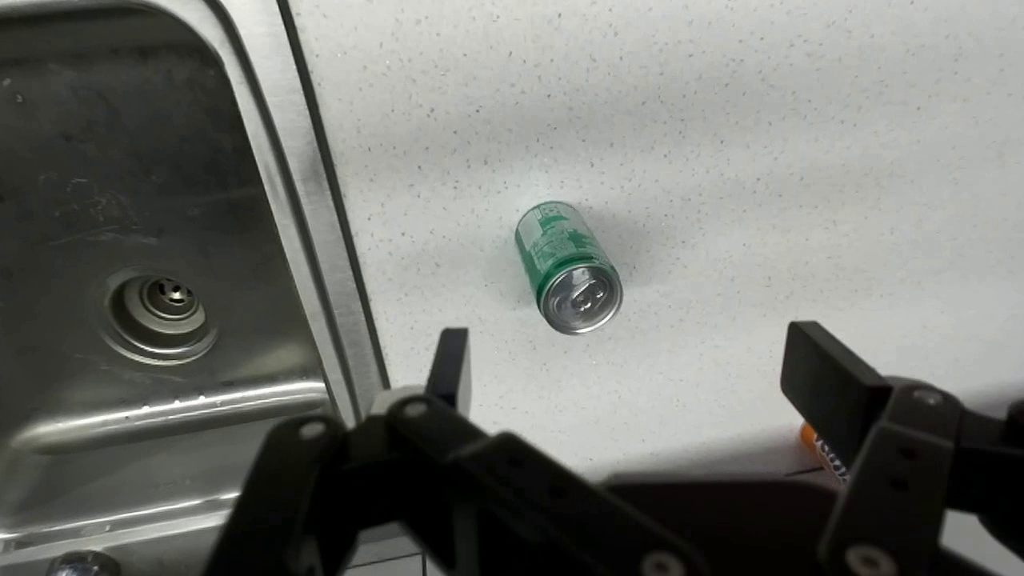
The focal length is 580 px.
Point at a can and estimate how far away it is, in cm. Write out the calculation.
Position in the image: (570, 270)
Endpoints: (531, 287), (600, 246)
Apparent span = sqrt((600 - 531)^2 + (287 - 246)^2) = 80 px
Actual span: about 5.2 cm
Depth = focal length * actual span / apparent span = 580 * 5.2 / 80 = 37.7 cm
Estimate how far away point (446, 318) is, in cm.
48.6
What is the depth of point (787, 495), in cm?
9.0
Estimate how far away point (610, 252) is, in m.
0.481
